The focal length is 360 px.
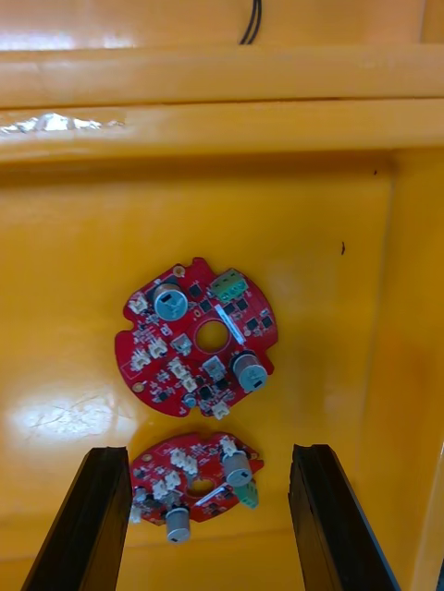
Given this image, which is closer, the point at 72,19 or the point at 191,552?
the point at 72,19

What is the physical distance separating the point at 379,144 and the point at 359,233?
0.08 meters

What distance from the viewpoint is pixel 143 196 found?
183 millimetres

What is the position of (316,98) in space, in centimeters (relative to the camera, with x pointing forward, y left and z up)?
(11.7, -3.4, 6.1)

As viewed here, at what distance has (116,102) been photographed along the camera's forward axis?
0.369 feet

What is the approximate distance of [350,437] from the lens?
24.9 cm

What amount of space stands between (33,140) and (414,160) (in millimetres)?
167

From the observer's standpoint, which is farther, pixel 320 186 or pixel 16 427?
pixel 16 427

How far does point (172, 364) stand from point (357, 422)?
0.14 m

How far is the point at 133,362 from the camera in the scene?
0.637 ft

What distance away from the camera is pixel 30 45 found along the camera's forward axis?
15.8 centimetres

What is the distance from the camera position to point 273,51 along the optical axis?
11.2 cm

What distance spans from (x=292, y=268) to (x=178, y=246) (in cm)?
6.5

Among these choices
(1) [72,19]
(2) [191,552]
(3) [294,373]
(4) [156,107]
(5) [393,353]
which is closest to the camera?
(4) [156,107]

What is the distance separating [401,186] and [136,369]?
17.1 centimetres

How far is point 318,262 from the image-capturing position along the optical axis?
204 mm

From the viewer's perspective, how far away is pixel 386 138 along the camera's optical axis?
12.3 centimetres

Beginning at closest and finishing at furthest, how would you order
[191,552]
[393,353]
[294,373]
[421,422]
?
[421,422] < [393,353] < [294,373] < [191,552]

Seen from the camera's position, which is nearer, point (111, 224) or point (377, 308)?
point (111, 224)

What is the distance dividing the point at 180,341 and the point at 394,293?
0.398ft

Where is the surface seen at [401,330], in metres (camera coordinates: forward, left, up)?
(0.197, -0.103, -0.024)

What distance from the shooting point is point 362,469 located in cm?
25.3

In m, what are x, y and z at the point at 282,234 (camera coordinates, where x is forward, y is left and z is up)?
(0.197, -0.038, 0.028)
